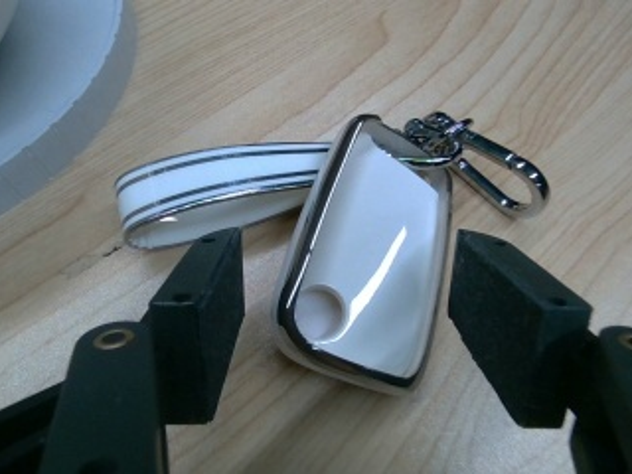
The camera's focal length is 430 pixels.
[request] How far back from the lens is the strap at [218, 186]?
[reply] 11.0cm
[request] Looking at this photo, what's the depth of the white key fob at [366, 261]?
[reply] 10.7cm
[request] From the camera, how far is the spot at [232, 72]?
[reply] 15.5cm
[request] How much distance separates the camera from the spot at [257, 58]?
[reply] 15.9cm
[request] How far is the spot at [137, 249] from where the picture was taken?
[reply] 12.2cm
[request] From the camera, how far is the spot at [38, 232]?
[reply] 12.1cm
